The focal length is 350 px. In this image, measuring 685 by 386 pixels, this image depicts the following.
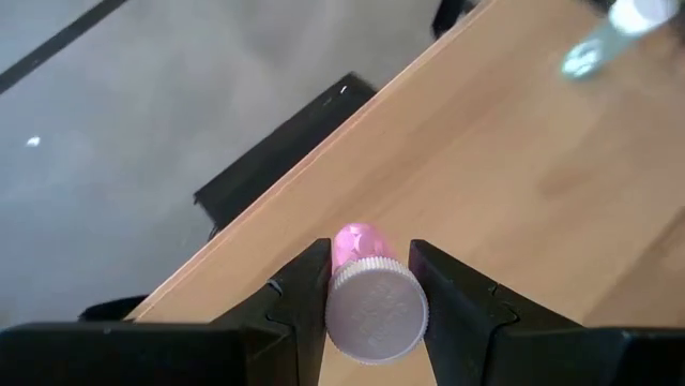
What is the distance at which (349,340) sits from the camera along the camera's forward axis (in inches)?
3.32

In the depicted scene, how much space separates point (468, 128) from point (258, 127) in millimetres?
1111

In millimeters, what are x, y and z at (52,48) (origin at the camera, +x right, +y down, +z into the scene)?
(-1130, -569, 1328)

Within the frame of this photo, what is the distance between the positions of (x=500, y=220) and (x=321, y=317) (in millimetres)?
184

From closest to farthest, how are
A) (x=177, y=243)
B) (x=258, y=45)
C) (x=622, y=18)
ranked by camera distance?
(x=622, y=18)
(x=177, y=243)
(x=258, y=45)

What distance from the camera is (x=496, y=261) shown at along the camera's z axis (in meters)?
0.224

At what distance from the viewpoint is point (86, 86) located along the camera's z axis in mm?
1297

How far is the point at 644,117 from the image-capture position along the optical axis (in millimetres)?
241

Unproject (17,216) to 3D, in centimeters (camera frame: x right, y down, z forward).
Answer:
(-116.0, 7.1, 121.6)

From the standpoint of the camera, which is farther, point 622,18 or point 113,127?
point 113,127

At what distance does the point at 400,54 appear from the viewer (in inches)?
51.51

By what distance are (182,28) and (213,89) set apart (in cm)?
29.5

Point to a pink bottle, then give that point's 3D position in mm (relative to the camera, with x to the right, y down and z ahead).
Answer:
(364, 300), at (5, 25, 83)

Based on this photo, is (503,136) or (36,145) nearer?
(503,136)

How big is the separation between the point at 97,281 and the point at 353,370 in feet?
4.232

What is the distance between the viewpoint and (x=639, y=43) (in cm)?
25.1

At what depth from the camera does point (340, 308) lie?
83 millimetres

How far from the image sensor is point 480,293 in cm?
7.1
